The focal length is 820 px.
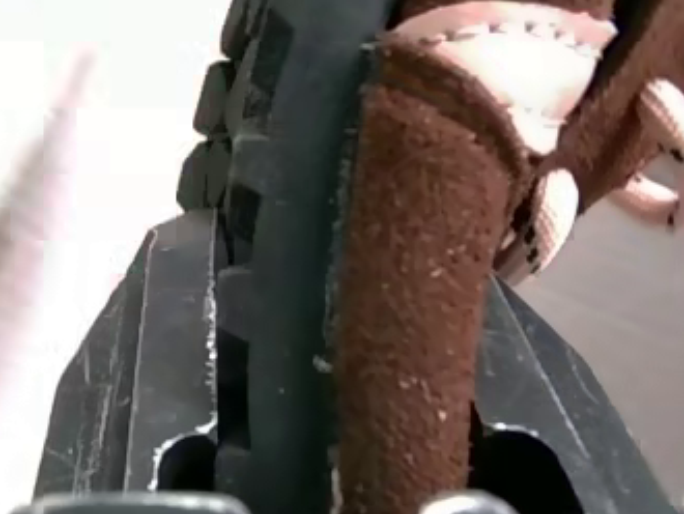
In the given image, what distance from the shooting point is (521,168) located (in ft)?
0.219

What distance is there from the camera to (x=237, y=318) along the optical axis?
0.066 meters

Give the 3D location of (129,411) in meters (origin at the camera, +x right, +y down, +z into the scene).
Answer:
(-0.016, 0.012, 0.063)

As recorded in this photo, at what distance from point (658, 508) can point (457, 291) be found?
21 millimetres

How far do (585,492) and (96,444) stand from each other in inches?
1.43

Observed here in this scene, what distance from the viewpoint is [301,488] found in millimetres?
62

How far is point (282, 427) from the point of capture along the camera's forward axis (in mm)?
62

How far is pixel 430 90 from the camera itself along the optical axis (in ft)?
0.206

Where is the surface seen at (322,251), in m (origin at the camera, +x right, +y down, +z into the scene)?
(-0.002, 0.000, 0.064)

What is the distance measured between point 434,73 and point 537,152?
1.3 cm

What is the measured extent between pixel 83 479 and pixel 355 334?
23 mm

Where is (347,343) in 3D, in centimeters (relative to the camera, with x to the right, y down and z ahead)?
(0.0, 0.6, 6.0)

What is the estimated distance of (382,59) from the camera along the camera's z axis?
64mm

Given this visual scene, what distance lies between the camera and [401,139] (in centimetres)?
6.2

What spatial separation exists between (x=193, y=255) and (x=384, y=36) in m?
0.027

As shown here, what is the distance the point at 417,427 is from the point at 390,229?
0.047ft

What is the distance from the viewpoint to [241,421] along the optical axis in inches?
2.52

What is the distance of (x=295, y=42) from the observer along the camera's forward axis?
0.069 meters
